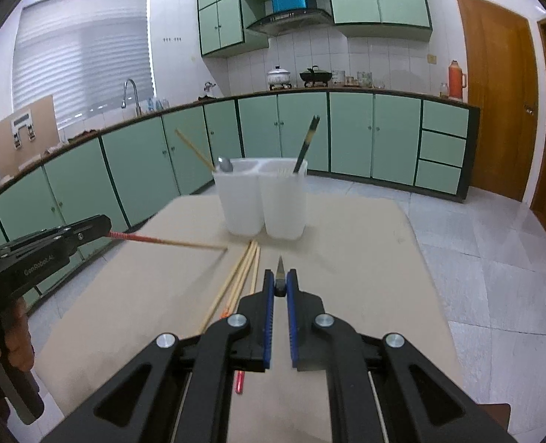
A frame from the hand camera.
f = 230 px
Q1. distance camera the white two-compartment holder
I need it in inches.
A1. 14.5 inches

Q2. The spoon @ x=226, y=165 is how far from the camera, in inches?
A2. 15.4 inches

